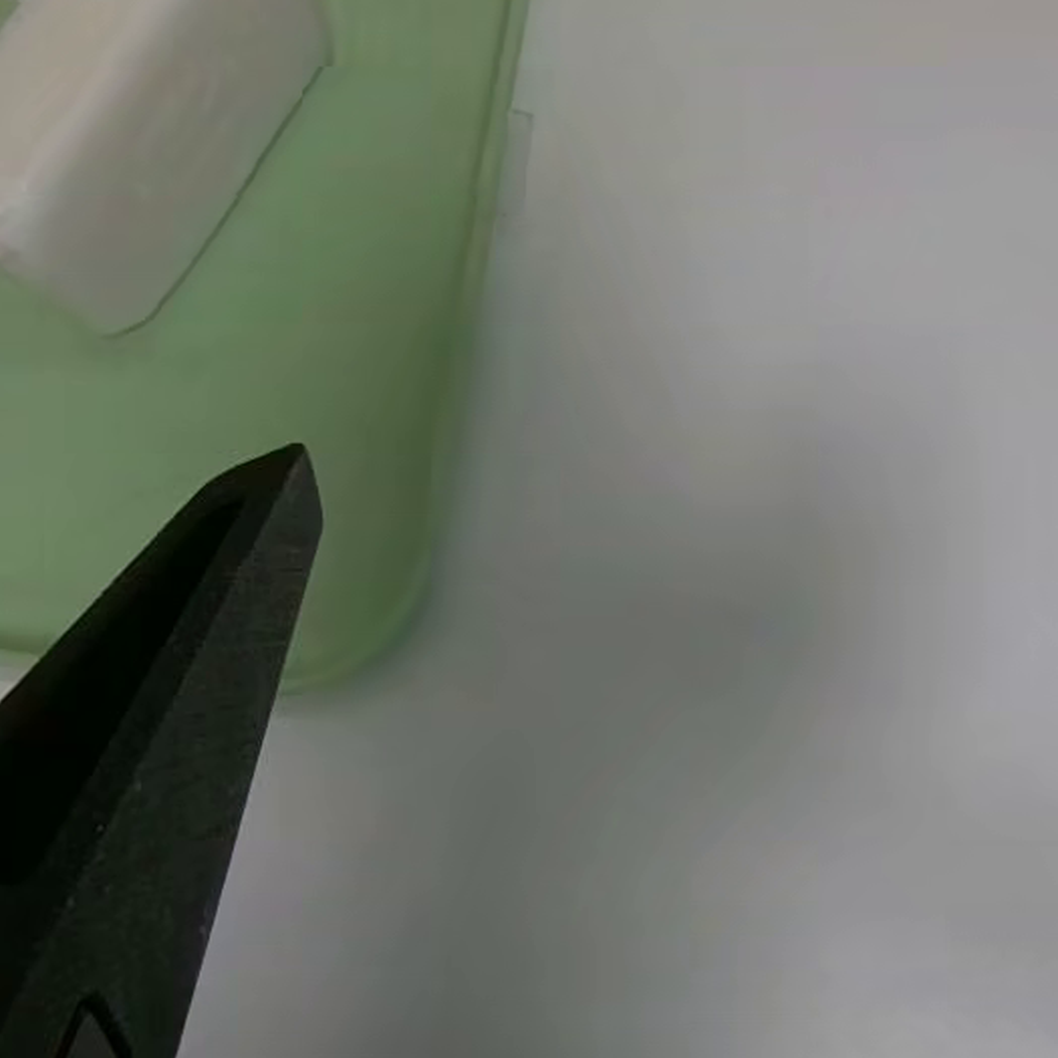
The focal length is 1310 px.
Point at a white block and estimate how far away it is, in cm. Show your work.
Pixel: (156, 53)
Edge pixels: (18, 6), (255, 167)
Apparent size = sqrt((255 - 18)^2 + (167 - 6)^2) = 287 px
Physical size ≈ 5.7 cm
Distance = focal length * physical size / apparent size = 1310 * 5.7 / 287 = 26.0 cm
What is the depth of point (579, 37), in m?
0.304
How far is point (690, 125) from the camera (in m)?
0.298
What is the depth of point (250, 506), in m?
0.106
